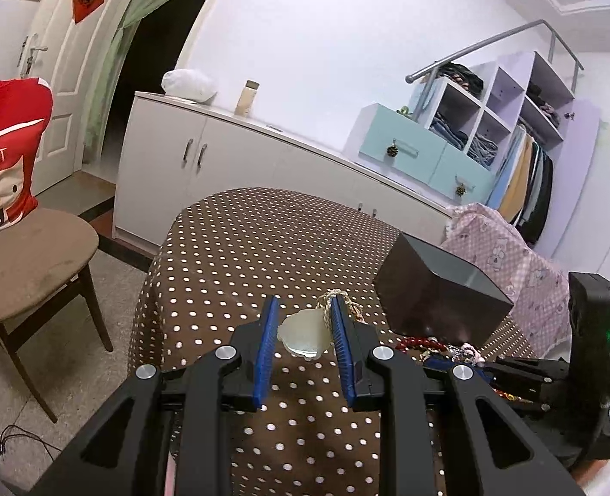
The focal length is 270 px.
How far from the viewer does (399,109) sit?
4.215 feet

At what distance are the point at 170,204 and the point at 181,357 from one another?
1108mm

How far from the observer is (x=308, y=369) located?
0.15m

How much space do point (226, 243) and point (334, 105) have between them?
1325 millimetres

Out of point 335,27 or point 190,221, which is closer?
point 190,221

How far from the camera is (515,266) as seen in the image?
2.384 ft

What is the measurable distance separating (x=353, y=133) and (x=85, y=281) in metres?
1.32

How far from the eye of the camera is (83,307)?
0.71 m

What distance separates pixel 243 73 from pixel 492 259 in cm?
152.6

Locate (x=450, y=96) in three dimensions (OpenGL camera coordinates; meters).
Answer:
(0.754, 0.768, -1.051)

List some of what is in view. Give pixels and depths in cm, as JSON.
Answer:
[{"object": "pale disc pendant", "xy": [305, 337], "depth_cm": 12.1}]

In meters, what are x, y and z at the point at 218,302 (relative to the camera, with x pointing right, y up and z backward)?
(-0.060, -0.038, -0.176)

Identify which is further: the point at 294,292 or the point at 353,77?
the point at 353,77

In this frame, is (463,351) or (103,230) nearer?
(463,351)

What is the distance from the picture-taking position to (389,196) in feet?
3.46

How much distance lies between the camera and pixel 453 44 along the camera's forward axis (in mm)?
1068

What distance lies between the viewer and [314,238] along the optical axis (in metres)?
0.34

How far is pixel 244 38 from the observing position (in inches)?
44.28
